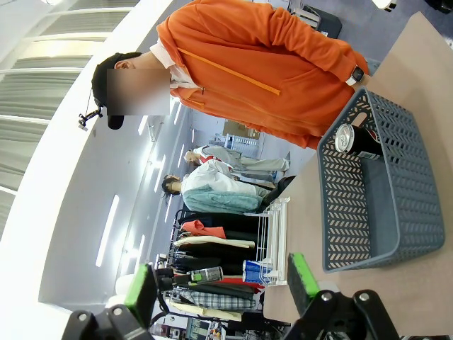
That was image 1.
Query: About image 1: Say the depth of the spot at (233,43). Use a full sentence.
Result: In camera coordinates, the spot at (233,43) has a depth of 25.3 inches.
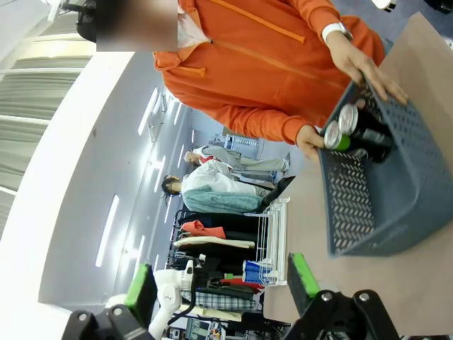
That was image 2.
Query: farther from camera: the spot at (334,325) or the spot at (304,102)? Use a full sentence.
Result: Of the spot at (334,325) and the spot at (304,102), the camera is farther from the spot at (304,102).
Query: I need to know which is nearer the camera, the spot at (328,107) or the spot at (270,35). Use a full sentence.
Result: The spot at (328,107) and the spot at (270,35) differ in depth, and the closer of them is the spot at (270,35).
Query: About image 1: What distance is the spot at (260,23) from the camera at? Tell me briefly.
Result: The spot at (260,23) sits 23.2 inches from the camera.
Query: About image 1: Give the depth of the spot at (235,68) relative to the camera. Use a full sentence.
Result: From where the picture was taken, the spot at (235,68) is about 26.5 inches away.
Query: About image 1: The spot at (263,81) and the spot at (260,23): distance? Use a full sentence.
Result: Going straight from the spot at (263,81) to the spot at (260,23) covers 6.6 inches.
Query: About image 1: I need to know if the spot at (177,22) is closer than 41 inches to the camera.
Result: Yes
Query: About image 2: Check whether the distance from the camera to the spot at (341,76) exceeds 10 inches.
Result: Yes
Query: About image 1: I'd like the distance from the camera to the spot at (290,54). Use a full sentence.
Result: The spot at (290,54) lies at roughly 26.0 inches from the camera.
